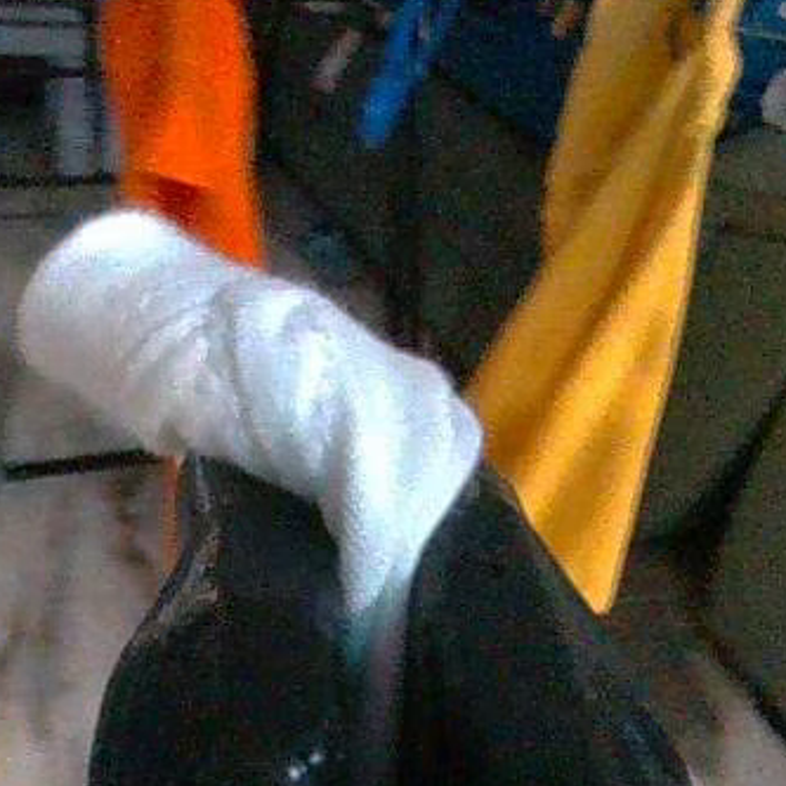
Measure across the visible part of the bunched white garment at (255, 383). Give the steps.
True size ≈ 1.6 cm
Endpoints: (201, 455), (322, 295)
Size in pixels = sqrt((322 - 201)^2 + (455 - 295)^2) = 201 px
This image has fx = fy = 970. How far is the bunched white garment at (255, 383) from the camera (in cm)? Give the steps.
Distance = focal length * true size / size in pixels = 970 * 1.6 / 201 = 7.7 cm
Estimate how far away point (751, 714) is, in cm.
103.0
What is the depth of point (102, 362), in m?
0.083
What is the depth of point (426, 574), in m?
0.065
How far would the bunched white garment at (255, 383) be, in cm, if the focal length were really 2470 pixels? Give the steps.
Distance = focal length * true size / size in pixels = 2470 * 1.6 / 201 = 19.7 cm
